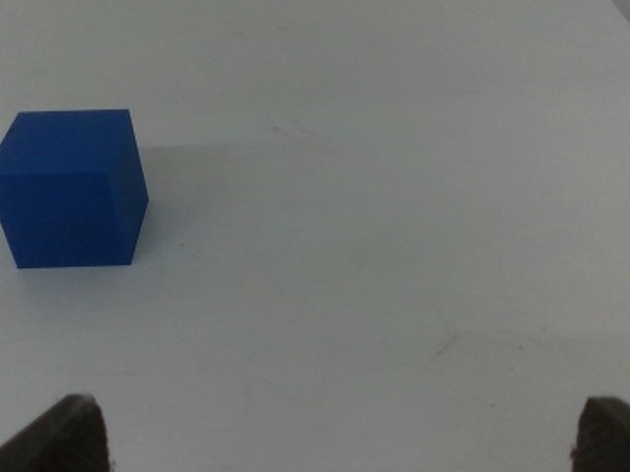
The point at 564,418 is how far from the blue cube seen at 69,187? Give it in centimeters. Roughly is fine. ~21 cm
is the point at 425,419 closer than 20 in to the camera yes
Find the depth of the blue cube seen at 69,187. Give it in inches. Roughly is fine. ~13 in
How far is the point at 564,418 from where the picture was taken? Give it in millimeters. ~276 mm
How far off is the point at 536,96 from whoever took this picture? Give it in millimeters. ~453 mm
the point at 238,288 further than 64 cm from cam no
